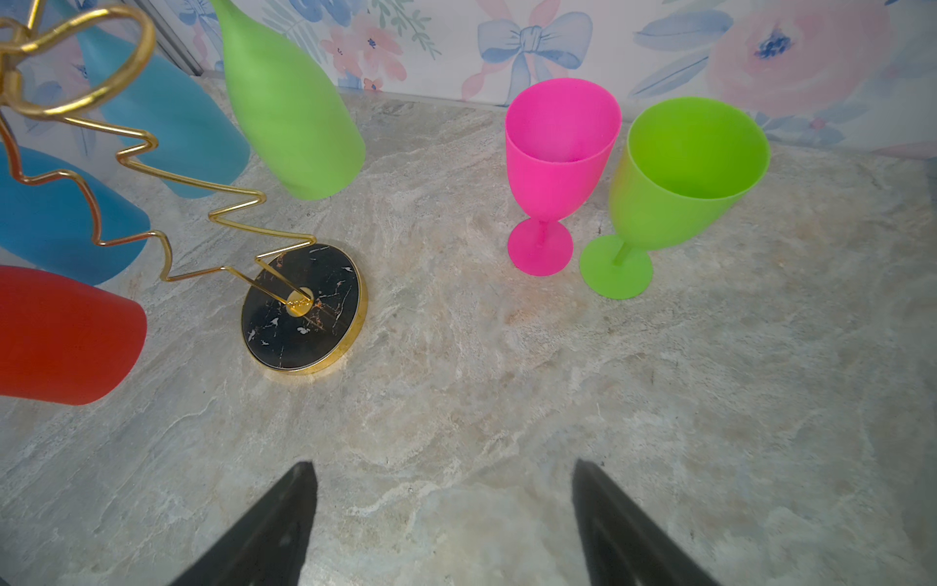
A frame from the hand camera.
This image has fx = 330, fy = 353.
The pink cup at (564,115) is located twenty-eight centimetres from the end effector's fingertips.
